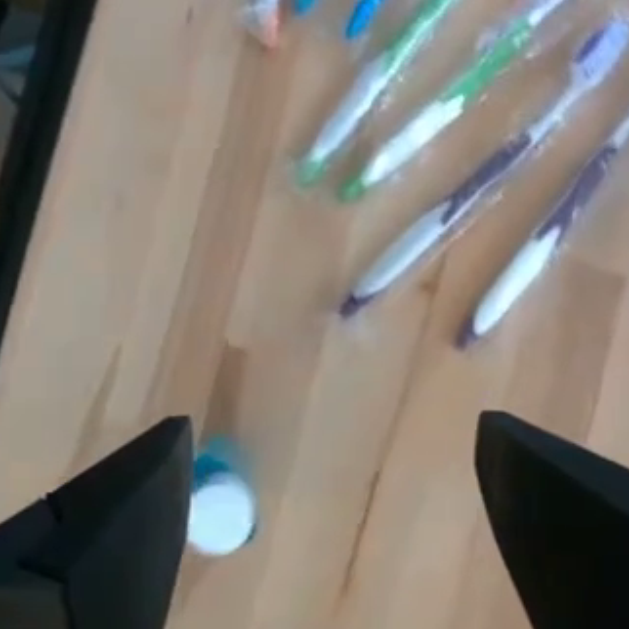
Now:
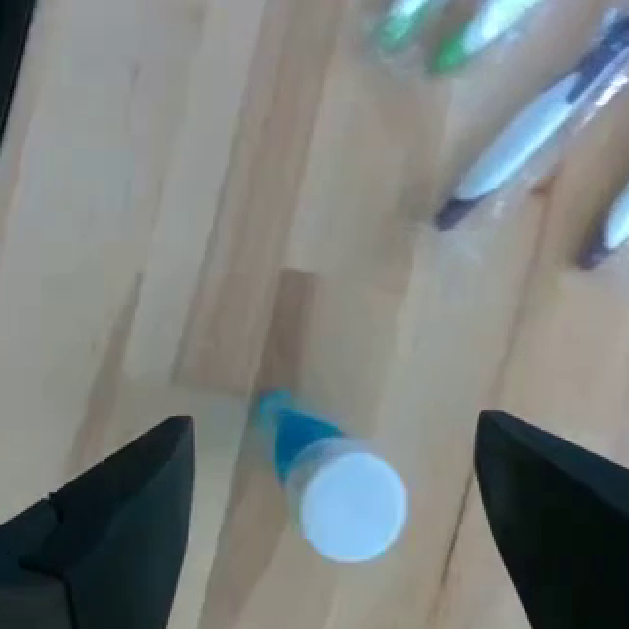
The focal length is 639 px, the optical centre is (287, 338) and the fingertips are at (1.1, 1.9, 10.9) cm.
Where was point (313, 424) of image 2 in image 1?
[245, 465]
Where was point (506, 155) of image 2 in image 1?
[392, 264]
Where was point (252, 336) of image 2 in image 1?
[201, 393]
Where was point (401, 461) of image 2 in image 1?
[313, 495]
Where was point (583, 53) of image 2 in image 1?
[458, 185]
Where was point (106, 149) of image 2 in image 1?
[97, 256]
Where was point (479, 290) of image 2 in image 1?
[374, 364]
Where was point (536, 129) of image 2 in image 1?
[415, 244]
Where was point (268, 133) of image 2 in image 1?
[214, 247]
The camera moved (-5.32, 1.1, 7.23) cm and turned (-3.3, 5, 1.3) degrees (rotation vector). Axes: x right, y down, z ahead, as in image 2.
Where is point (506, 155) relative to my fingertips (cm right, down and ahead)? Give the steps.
In image 1: (392, 264)
Lens distortion: small
Corrected for the turn = (392, 264) rotated by (3.3, -5, -1.3) degrees = (334, 226)
Shift in x = 334 - 506 = -172 px
Pixels from centre = 334 - 287 = 47 px
Depth = (focal length * move right - pixels from centre * move ahead) / shift = (639 * (-5.32) - 47 * 7.23) / (-172) = (-3399.48 - 339.81) / (-172) = -3739.29 / (-172) = 21.7 cm
Right of the camera = (x - centre x) * depth / focal length = (506 - 287) * 21.7 / 639 = 7.4 cm
Down from the camera = (y - centre y) * depth / focal length = (155 - 338) * 21.7 / 639 = -6.2 cm
From the fingertips = (right, down, depth) - fingertips = (7.4, -6.2, 21.7) - (1.1, 1.9, 10.9) = (6.3, -8.1, 10.8) cm
If I closed now, would that point be between the fingertips? no
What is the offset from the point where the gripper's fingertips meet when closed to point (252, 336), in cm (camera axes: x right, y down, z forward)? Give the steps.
In image 1: (201, 393)
Lens distortion: small
Corrected for the turn = (201, 393) rotated by (3.3, -5, -1.3) degrees = (145, 359)
Shift in x = 145 - 252 = -107 px
Pixels from centre = 145 - 287 = -142 px
Depth = (focal length * move right - pixels from centre * move ahead) / shift = (639 * (-5.32) - (-142) * 7.23) / (-107) = (-3399.48 - (-1026.66)) / (-107) = -2372.82 / (-107) = 22.2 cm
Right of the camera = (x - centre x) * depth / focal length = (252 - 287) * 22.2 / 639 = -1.2 cm
Down from the camera = (y - centre y) * depth / focal length = (336 - 338) * 22.2 / 639 = -0.1 cm
From the fingertips = (right, down, depth) - fingertips = (-1.2, -0.1, 22.2) - (1.1, 1.9, 10.9) = (-2.3, -2.0, 11.3) cm
If I closed now, would that point be between the fingertips? no
